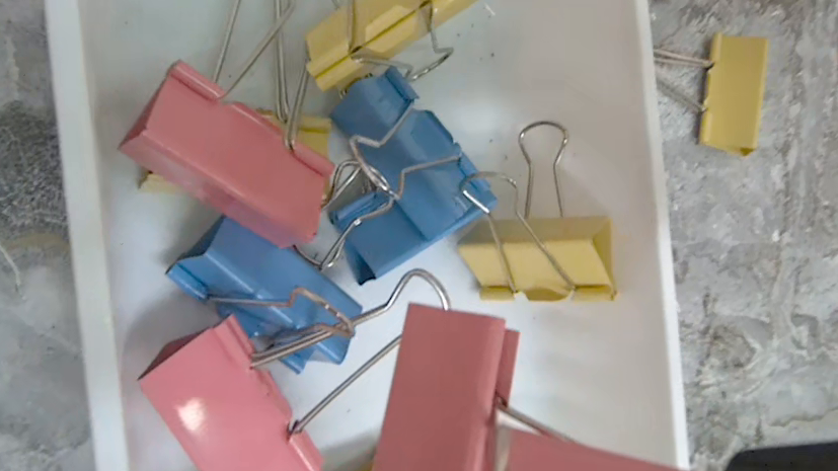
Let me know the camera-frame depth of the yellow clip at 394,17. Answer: 0.194 meters
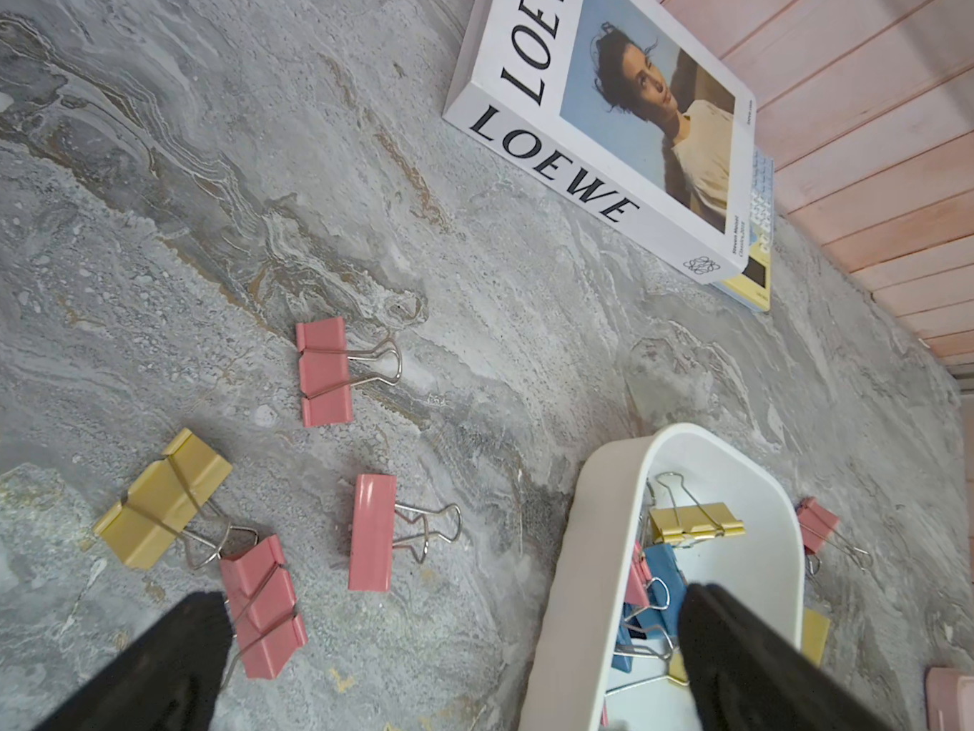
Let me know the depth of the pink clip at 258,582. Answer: 0.213 meters
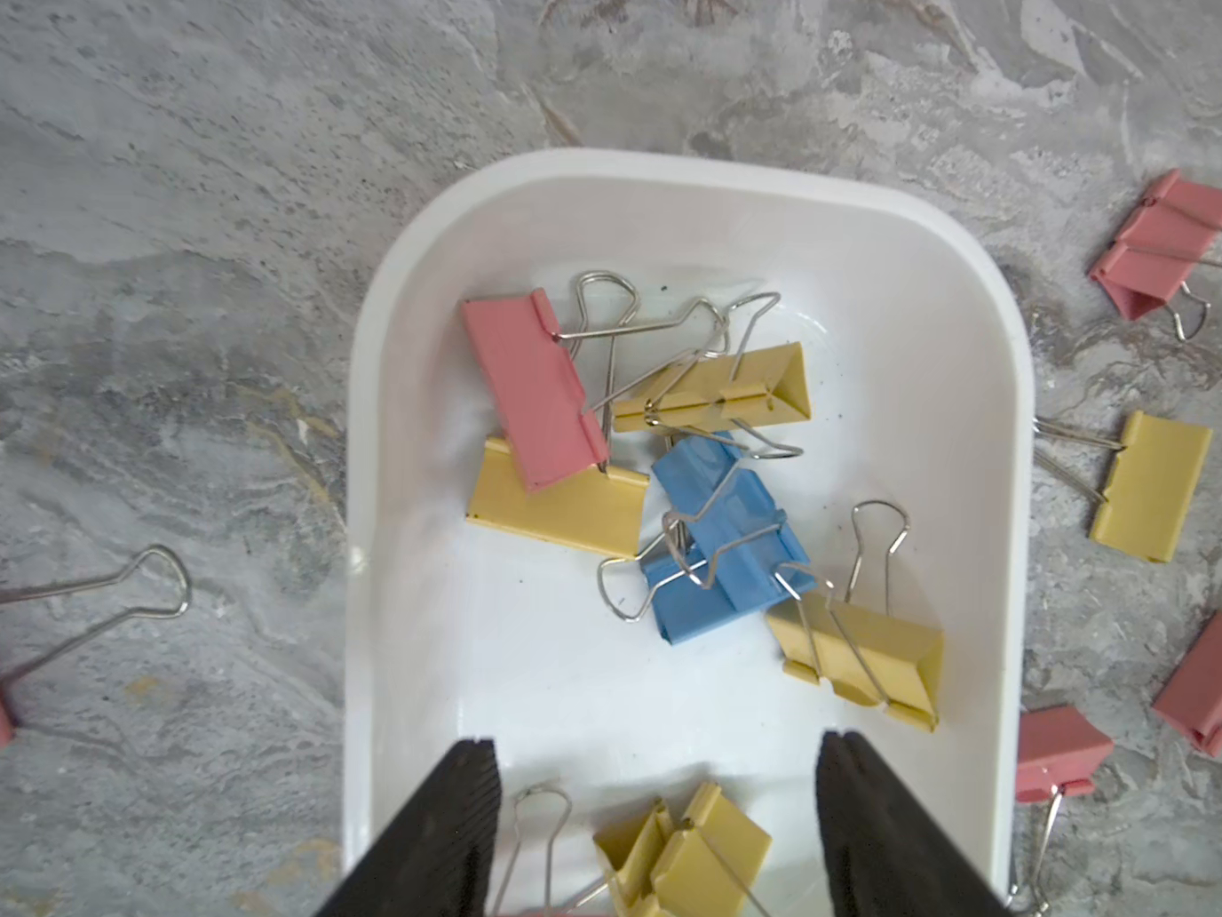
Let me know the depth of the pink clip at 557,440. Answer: 0.165 meters
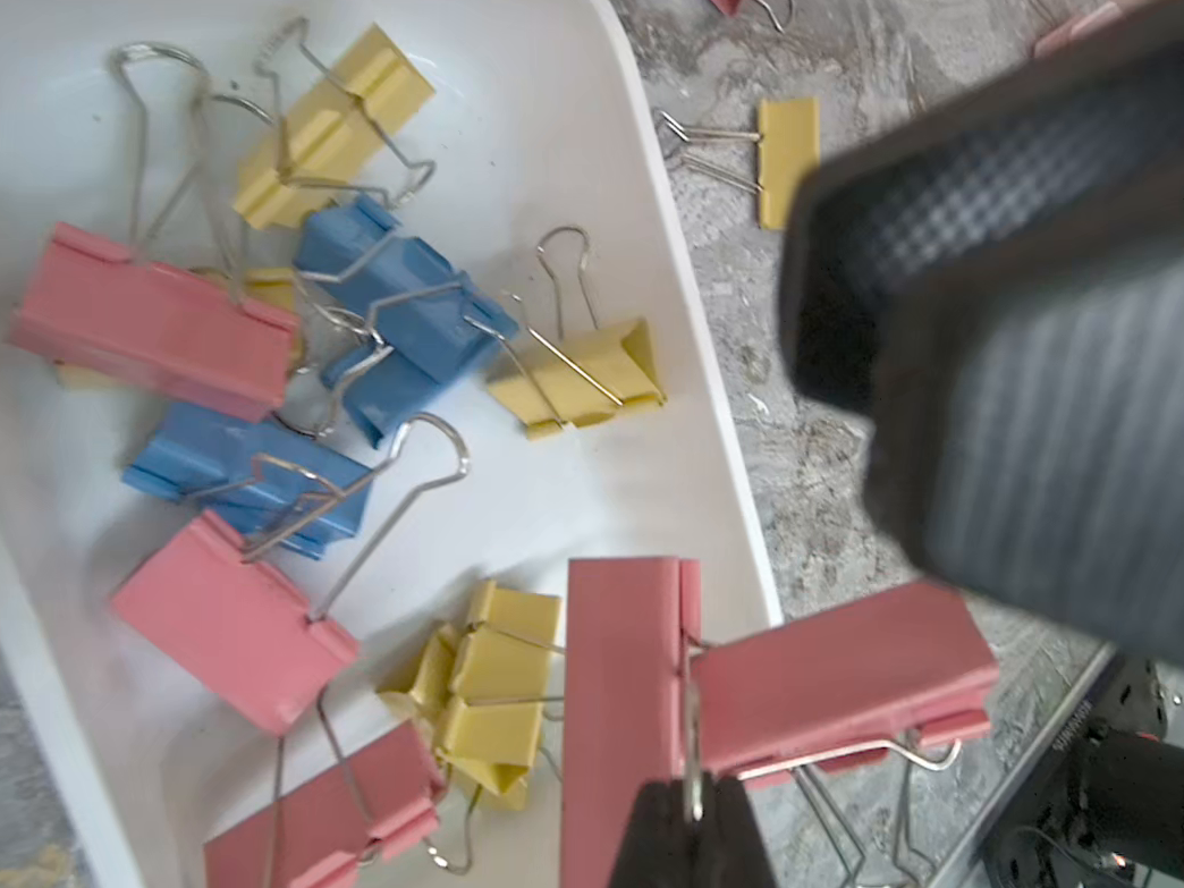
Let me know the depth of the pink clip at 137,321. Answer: 0.167 meters
